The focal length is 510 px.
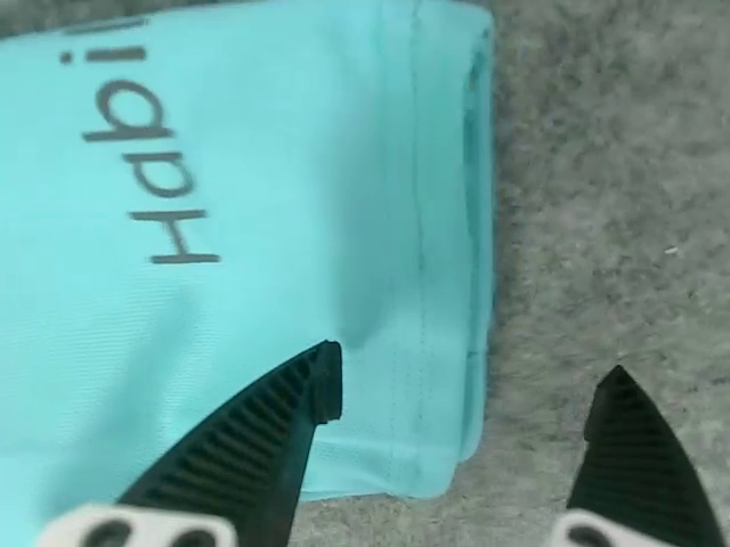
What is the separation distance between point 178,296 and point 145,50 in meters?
0.06

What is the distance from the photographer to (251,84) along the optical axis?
0.12 meters

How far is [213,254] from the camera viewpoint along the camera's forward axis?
13.6 centimetres

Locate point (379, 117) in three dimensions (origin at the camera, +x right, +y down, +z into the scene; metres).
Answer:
(0.001, -0.037, 0.123)

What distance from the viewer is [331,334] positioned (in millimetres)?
143

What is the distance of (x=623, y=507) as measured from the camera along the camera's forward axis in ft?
0.26

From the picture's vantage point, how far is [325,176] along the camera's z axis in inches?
5.02

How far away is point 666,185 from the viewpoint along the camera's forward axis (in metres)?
0.14

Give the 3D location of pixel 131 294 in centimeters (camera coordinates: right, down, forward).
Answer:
(-6.6, 0.5, 13.9)

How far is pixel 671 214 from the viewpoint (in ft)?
0.47

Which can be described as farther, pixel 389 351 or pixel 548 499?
pixel 548 499

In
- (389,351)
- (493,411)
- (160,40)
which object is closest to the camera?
(160,40)

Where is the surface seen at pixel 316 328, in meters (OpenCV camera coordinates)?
(-0.017, 0.015, 0.142)

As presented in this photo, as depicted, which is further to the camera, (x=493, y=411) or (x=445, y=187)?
(x=493, y=411)

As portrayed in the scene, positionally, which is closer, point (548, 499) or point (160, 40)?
point (160, 40)

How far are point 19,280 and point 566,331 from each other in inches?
6.16

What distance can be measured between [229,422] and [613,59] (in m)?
0.12

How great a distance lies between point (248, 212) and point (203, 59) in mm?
37

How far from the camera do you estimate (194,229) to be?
0.13 metres

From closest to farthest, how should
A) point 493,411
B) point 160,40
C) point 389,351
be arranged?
point 160,40 < point 389,351 < point 493,411

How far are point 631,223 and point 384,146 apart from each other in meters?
0.07

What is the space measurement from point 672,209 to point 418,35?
0.276 ft

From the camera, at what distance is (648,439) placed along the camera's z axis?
0.09 metres
